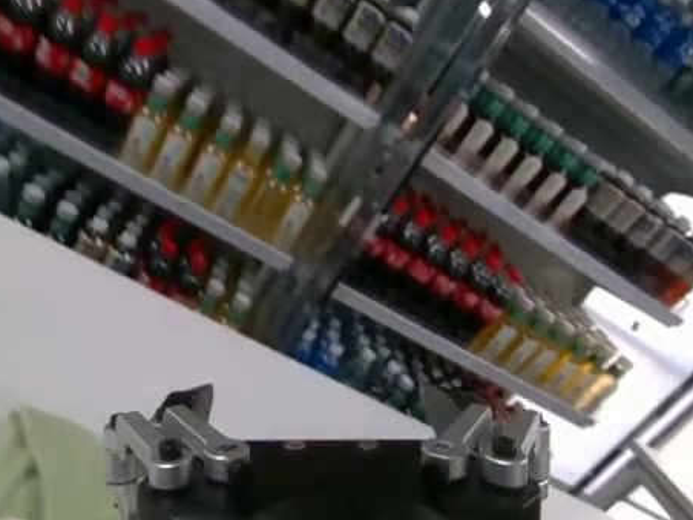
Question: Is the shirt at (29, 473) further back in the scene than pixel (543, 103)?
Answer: no

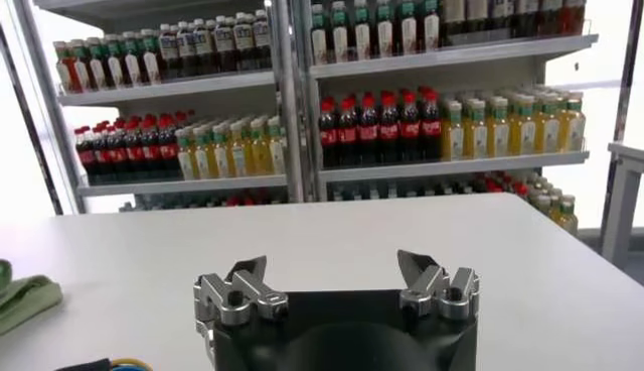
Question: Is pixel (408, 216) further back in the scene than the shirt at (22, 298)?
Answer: yes

